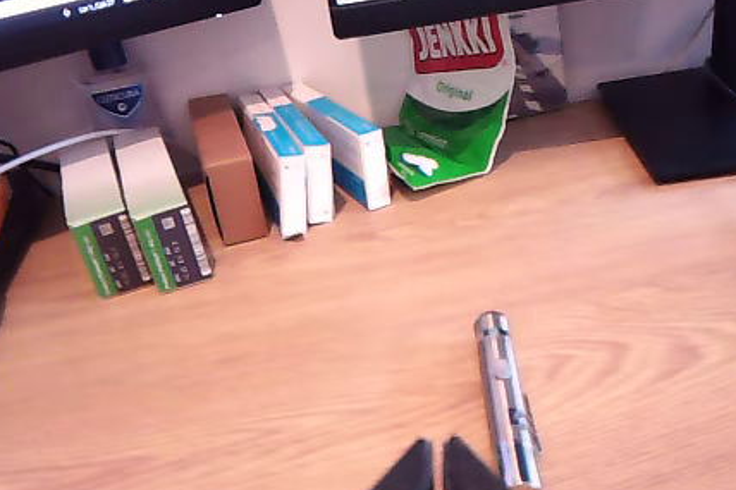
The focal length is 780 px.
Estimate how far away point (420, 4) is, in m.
0.46
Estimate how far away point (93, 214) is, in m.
0.44
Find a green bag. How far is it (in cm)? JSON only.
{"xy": [449, 110], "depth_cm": 56.9}
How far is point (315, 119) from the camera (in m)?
0.54
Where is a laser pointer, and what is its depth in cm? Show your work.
Position in the image: (511, 413)
Opposite edges: (489, 417), (530, 407)
Size in pixels = sqrt((530 - 489)^2 + (417 - 407)^2) = 42 px
Physical size ≈ 1.7 cm
Depth = focal length * physical size / size in pixels = 780 * 1.7 / 42 = 31.6 cm
